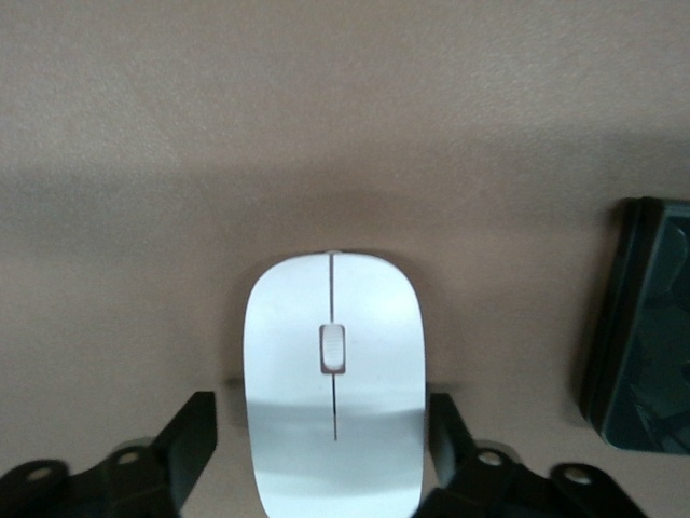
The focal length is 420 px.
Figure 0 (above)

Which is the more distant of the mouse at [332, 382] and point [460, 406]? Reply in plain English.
That's point [460, 406].
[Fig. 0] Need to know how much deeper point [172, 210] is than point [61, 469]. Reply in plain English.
3.3 cm farther.
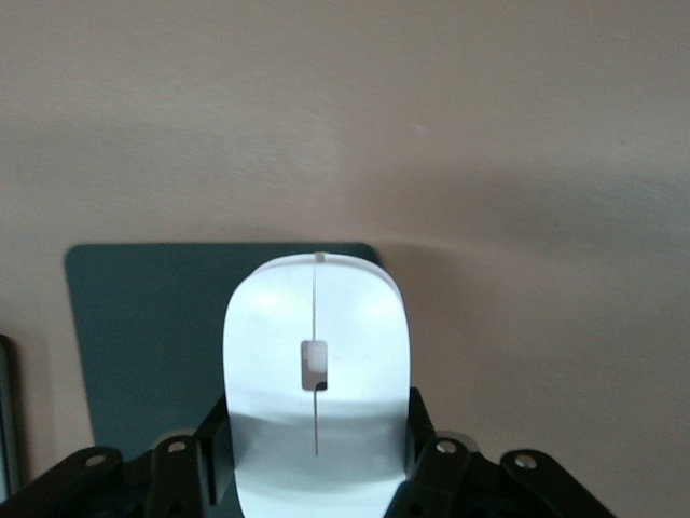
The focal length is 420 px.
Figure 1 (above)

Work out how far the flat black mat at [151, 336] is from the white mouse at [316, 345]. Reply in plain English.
Around 13.0 cm.
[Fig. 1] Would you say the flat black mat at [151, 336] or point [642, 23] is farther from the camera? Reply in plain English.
My answer is the flat black mat at [151, 336].
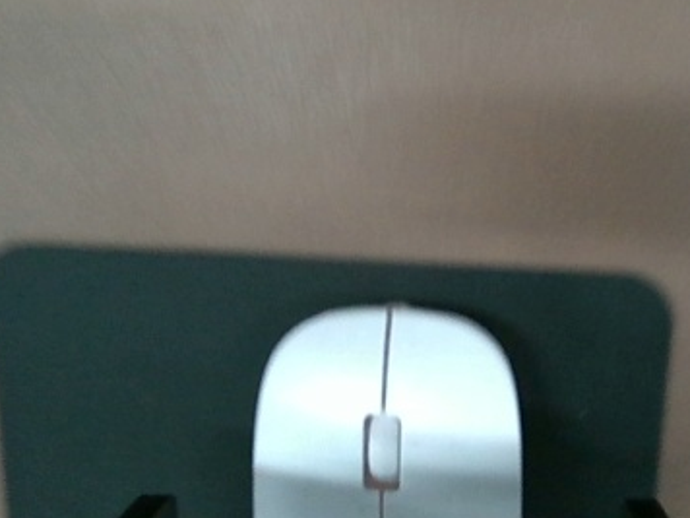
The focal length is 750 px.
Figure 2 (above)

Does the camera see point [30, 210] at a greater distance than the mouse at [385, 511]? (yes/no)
Yes
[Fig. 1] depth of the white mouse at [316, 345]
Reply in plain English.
About 12.5 cm.
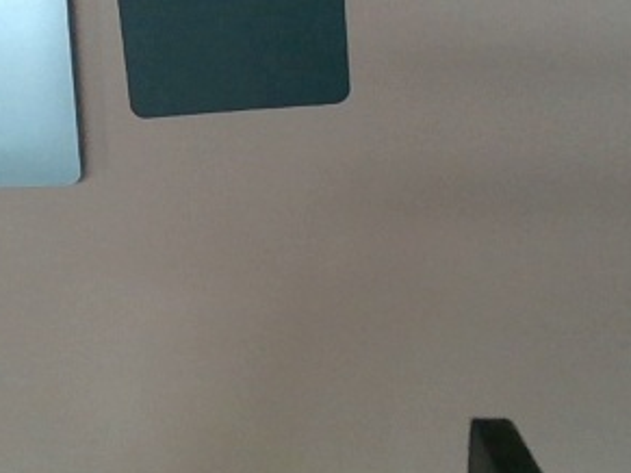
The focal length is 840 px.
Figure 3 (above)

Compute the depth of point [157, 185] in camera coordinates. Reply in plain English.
Maybe 63.7 cm.
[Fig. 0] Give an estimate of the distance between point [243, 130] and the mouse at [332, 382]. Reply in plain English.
Around 8.2 cm, point to point.
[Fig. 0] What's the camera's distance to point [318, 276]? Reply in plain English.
Close to 12.3 cm.
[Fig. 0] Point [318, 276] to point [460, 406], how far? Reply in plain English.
About 7.5 cm.
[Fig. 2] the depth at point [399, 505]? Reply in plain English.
Depth: 15.6 cm.
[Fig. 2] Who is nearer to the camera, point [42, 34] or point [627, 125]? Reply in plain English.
Point [627, 125] is closer to the camera.
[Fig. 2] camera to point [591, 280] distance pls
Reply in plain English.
The depth is 15.7 cm.
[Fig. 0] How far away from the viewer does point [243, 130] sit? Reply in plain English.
12.8 cm, roughly.
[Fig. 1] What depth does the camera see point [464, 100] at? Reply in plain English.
I'd say 17.5 cm.
